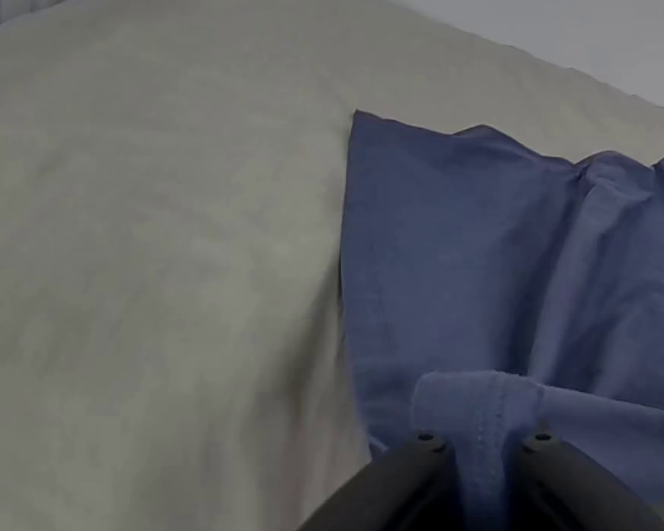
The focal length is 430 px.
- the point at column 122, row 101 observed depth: 39 cm
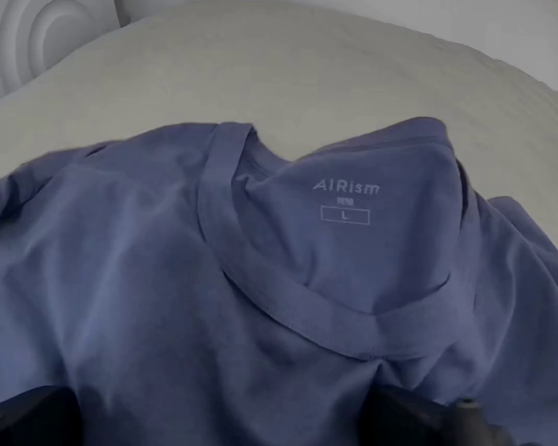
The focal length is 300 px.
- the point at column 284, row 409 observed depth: 8 cm
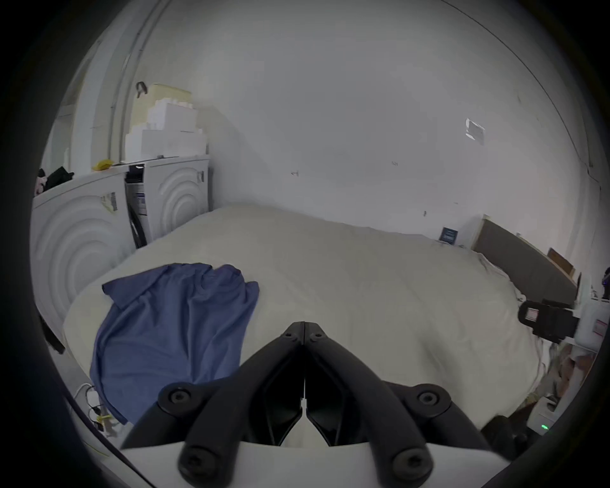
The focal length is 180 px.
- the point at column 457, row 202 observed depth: 106 cm
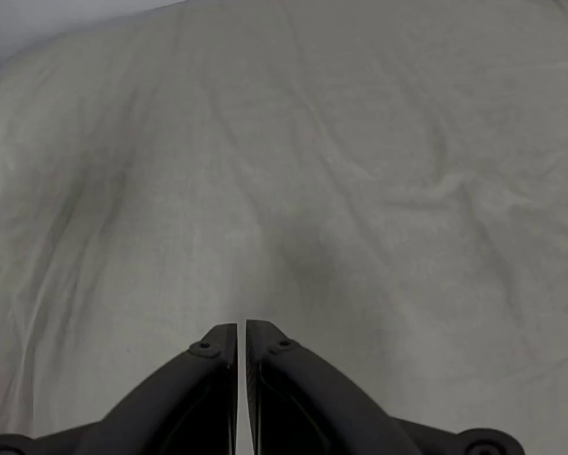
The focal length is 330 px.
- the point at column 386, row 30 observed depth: 47 cm
